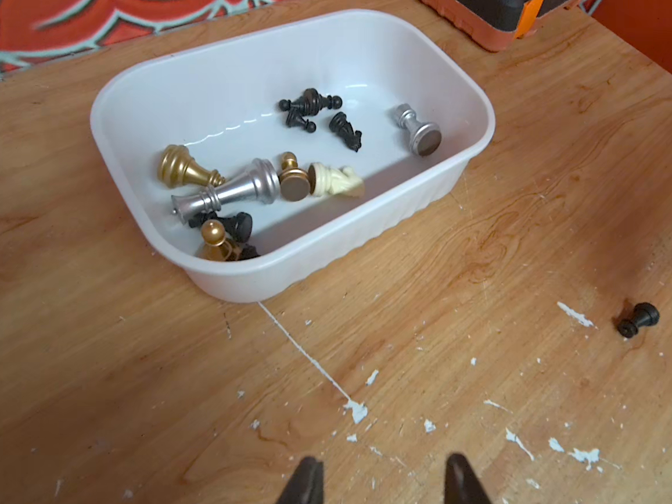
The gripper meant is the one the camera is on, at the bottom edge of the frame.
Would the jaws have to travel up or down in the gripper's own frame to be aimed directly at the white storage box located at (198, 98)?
Up.

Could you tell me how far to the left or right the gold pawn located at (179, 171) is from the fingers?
Left 139 millimeters.

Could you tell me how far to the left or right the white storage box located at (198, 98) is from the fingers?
Left 133 millimeters.

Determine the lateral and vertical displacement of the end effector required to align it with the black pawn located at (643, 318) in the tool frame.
Right 191 millimeters and down 81 millimeters.

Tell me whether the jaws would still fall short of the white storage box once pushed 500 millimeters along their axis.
Nope.

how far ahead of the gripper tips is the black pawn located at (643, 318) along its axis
171 millimeters.

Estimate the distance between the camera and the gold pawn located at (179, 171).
268 millimeters.

